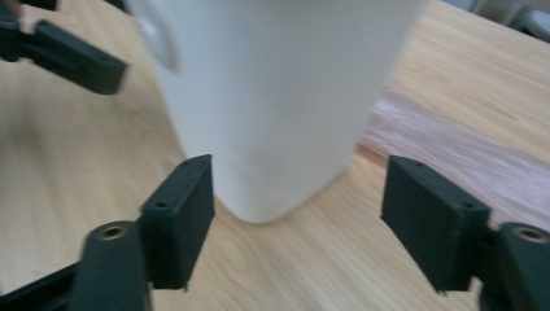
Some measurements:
How much distance separates the camera from the point at (x=56, y=171) in centimeters? Reply in plain English.
From the lens, the point at (x=56, y=171) is about 20.5 centimetres away.
What's the camera depth reading for the point at (x=523, y=97) in centimeters? Reply in plain English.
Measured from the camera, the point at (x=523, y=97) is 28.4 centimetres away.
Camera-wise, the point at (x=151, y=123) or the point at (x=110, y=239), which is closer? Reply in plain English.
Measured from the camera, the closer of the point at (x=151, y=123) and the point at (x=110, y=239) is the point at (x=110, y=239).
